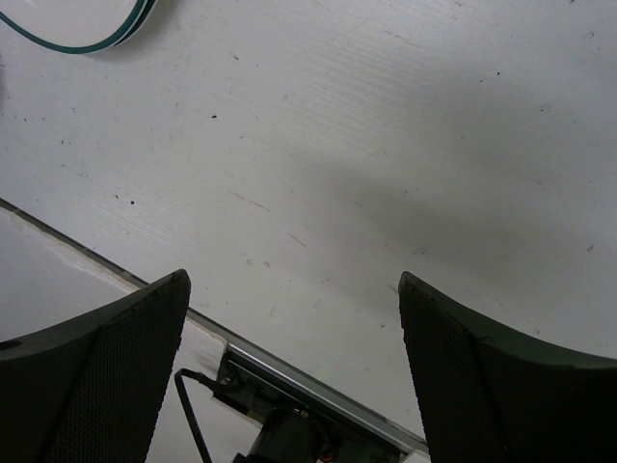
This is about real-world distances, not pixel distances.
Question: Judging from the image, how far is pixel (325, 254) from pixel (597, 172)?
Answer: 16.2 centimeters

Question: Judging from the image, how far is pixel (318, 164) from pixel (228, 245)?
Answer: 11.3 centimeters

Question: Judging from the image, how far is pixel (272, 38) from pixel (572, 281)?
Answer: 21.3 centimeters

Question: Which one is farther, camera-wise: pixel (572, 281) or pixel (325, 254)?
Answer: pixel (325, 254)

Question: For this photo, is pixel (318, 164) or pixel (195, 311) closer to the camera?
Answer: pixel (318, 164)

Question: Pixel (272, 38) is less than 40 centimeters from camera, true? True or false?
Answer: true

